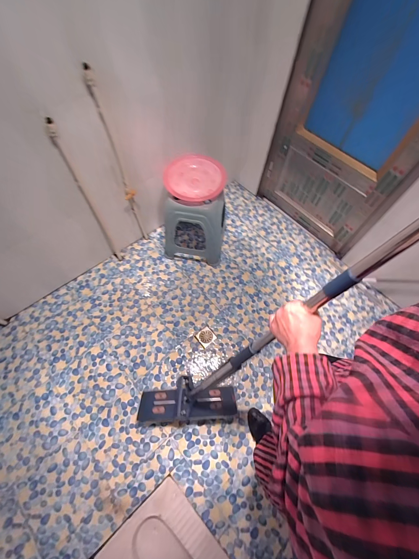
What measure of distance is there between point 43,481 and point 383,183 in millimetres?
2053

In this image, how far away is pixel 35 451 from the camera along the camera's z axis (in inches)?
41.61

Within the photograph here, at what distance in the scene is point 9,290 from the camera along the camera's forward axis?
1235 millimetres

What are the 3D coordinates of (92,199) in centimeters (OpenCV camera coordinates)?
(-58.8, -40.0, 118.8)

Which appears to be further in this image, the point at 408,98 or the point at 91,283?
the point at 91,283

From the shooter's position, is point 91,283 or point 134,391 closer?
point 134,391

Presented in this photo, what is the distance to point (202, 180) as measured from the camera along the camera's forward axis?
125.5 cm

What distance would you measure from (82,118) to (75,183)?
0.268 m

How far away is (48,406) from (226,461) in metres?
0.883

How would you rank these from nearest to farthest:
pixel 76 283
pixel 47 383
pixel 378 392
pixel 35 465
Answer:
pixel 378 392, pixel 35 465, pixel 47 383, pixel 76 283

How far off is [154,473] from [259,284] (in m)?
1.086

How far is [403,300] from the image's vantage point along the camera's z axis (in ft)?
4.554

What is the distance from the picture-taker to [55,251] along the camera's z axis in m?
1.265

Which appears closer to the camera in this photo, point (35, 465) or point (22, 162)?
point (22, 162)

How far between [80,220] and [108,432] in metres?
1.034

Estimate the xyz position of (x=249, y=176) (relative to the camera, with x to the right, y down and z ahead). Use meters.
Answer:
(0.304, -0.786, 1.807)

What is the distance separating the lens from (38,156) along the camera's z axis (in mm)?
898

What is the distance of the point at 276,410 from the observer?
0.360m

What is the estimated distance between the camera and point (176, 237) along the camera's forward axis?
162.3cm

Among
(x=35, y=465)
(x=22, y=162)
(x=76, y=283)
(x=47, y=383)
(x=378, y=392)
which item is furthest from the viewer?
(x=76, y=283)

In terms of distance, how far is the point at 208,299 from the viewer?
1.425 meters

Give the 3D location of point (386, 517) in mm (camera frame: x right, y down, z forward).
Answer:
(76, 102, 102)

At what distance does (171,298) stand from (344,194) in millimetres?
1169
